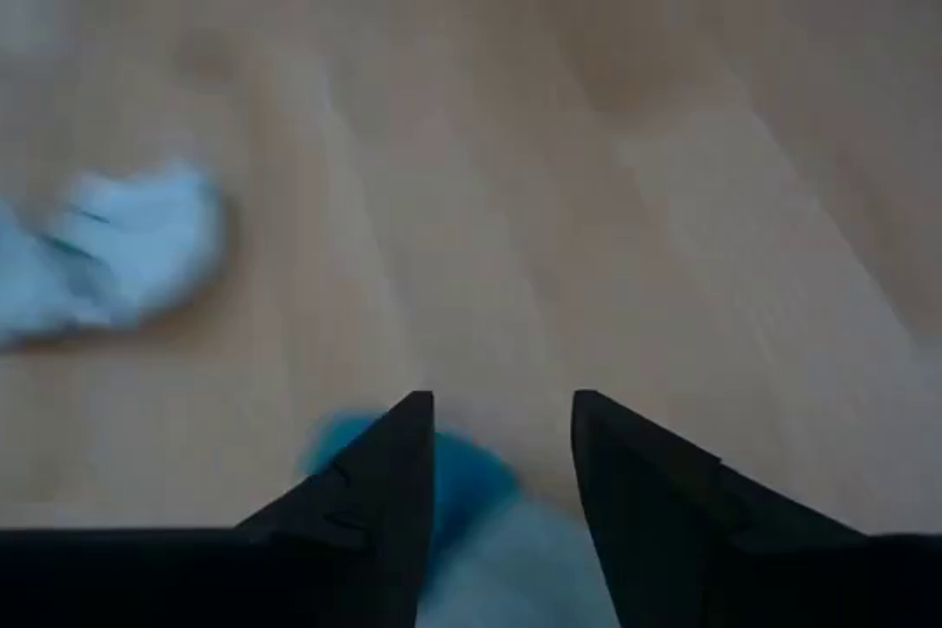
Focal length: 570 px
jaw tips to the white garment at (x=13, y=285) forward along the tool axis	10.0 centimeters.
sideways offset of the grey garment at (x=520, y=578) from fingertips	0.9 centimeters to the right.
lateral correction for the white garment at (x=13, y=285)	17.0 centimeters to the left.
the grey garment at (x=520, y=578) vertical misalignment, end effector frame	6.6 centimeters down.
end effector approach distance the grey garment at (x=520, y=578)	2.5 centimeters.
